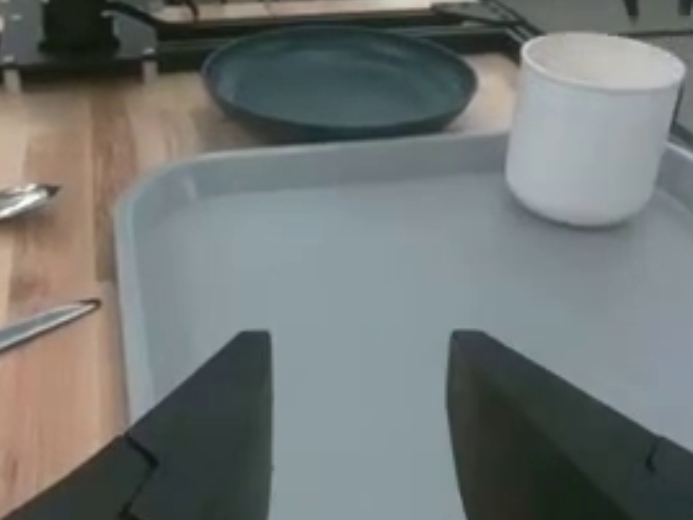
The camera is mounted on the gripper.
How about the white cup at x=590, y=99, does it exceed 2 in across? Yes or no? Yes
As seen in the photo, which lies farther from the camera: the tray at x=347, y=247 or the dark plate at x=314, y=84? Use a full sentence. Of the tray at x=347, y=247 and the dark plate at x=314, y=84, the camera is farther from the dark plate.
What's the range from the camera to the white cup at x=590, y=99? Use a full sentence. The camera is separated from the white cup at x=590, y=99 by 43.3 cm.
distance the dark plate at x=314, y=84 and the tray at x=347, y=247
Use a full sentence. From the dark plate at x=314, y=84 to the tray at x=347, y=247 it is 22.7 cm.
